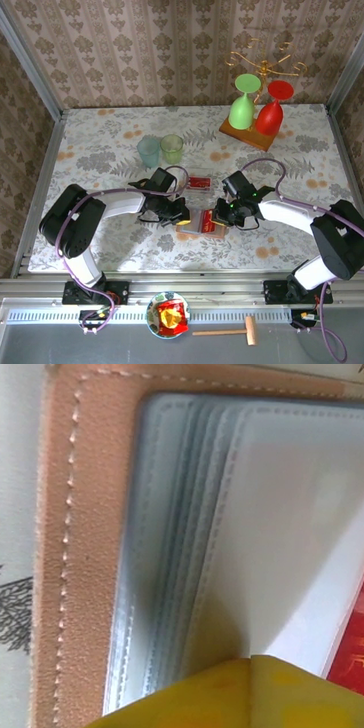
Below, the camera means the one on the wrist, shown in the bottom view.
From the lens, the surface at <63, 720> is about 8.9 centimetres away.
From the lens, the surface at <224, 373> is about 7.1 centimetres away.
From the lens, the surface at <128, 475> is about 7.0 centimetres away.
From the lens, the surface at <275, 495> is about 7.7 centimetres away.
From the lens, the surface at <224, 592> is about 8.2 centimetres away.
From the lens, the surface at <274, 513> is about 8.0 centimetres away.
